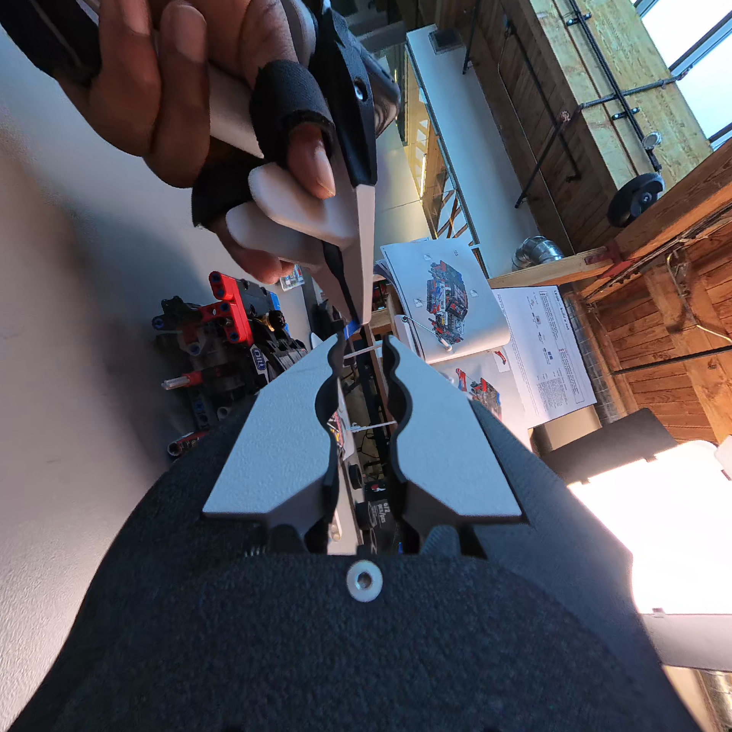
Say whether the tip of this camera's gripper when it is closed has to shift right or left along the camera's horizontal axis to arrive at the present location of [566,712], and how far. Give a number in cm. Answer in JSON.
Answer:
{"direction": "right", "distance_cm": 2.5}

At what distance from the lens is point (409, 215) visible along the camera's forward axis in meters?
4.61

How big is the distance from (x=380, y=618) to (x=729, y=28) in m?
5.00

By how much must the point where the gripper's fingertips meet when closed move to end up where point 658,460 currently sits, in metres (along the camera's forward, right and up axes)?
(0.339, 0.468, -0.165)

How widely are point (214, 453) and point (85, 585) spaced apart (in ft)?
0.28

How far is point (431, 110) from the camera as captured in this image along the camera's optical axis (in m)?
4.62

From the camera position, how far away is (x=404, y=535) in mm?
537

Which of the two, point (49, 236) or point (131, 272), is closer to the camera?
point (49, 236)

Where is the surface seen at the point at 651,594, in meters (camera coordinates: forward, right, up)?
(0.485, 0.451, -0.361)

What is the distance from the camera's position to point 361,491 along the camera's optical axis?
607mm

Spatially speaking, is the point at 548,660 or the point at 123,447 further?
the point at 123,447

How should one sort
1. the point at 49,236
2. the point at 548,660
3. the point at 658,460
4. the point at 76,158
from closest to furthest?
the point at 548,660 → the point at 49,236 → the point at 76,158 → the point at 658,460

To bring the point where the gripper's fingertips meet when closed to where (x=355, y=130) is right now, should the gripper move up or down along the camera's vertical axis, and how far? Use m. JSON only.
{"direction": "up", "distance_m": 0.091}

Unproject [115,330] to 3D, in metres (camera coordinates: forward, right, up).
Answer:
(0.146, -0.119, 0.017)

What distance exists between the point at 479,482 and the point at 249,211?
14.7 centimetres

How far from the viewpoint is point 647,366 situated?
105.00 inches

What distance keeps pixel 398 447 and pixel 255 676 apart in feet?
0.16

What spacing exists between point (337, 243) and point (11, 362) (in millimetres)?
127

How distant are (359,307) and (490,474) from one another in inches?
4.20

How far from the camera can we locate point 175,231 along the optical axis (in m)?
0.22

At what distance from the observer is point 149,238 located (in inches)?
7.36

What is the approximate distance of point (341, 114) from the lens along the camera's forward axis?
0.444ft

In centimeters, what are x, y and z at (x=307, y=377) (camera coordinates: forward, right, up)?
(10.3, -2.0, -0.4)

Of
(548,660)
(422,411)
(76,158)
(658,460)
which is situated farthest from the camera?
(658,460)

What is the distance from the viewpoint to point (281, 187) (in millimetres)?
125

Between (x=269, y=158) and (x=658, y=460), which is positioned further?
(x=658, y=460)

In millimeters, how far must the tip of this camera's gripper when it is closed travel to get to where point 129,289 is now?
126
